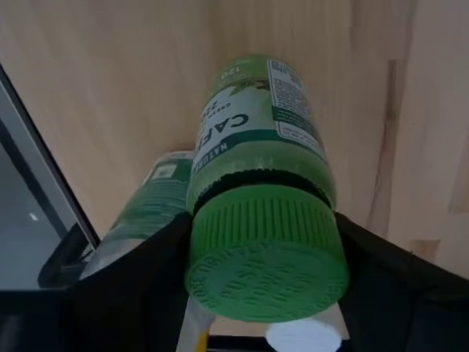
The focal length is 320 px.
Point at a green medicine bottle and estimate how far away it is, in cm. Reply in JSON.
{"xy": [268, 273], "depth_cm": 8.0}
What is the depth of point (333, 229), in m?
0.09
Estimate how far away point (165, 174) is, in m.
0.17
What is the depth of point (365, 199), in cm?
25.3
